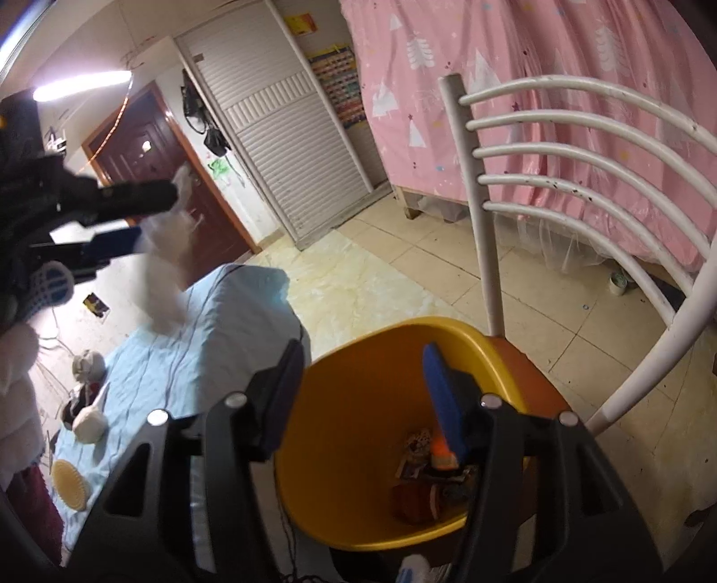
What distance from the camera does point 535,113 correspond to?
195mm

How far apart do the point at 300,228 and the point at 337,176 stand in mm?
493

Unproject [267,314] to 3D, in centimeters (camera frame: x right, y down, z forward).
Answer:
(-12.8, 4.1, 35.2)

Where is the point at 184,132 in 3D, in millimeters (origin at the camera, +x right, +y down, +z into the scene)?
(-1559, -1307, 1769)

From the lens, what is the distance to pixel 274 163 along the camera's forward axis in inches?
68.94

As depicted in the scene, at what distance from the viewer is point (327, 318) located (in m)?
1.393

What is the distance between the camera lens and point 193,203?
210.6 cm

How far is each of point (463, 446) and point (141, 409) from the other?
27.2 centimetres

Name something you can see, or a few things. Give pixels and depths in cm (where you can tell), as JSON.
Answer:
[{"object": "yellow ridged disc", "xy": [68, 487]}, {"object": "bin", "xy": [358, 372], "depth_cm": 31.0}, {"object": "blue cloth", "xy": [216, 344], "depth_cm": 22.3}, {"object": "white chair", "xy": [559, 188], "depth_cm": 21.5}, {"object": "orange box", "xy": [441, 451]}]

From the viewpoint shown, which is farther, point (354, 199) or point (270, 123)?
point (354, 199)

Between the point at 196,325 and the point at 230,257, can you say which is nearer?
the point at 196,325

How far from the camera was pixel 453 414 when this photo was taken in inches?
3.02

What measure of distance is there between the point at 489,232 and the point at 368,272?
119.3 centimetres

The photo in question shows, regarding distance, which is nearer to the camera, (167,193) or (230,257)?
(167,193)

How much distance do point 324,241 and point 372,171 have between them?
718 mm

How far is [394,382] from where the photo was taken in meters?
0.328

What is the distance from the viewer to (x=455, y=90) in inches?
10.19

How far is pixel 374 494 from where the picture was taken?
31.2cm
